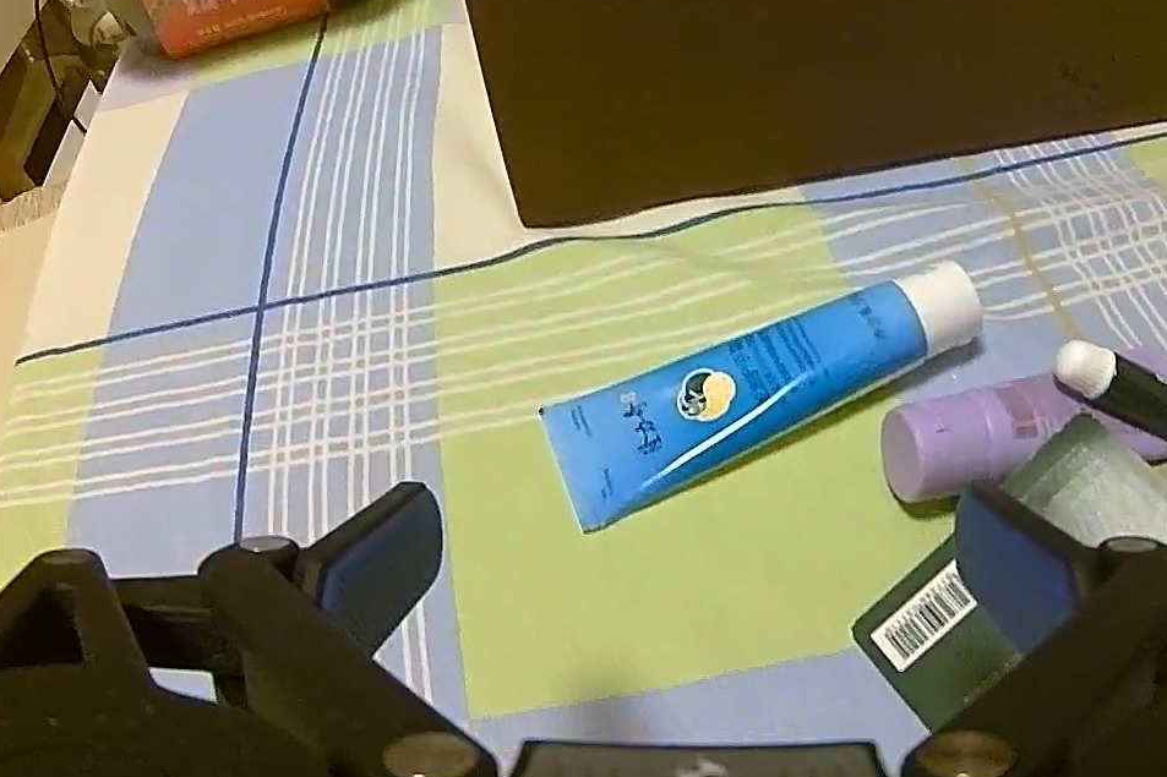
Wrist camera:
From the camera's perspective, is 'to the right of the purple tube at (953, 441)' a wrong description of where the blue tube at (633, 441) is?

yes

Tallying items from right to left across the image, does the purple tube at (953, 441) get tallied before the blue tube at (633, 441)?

yes

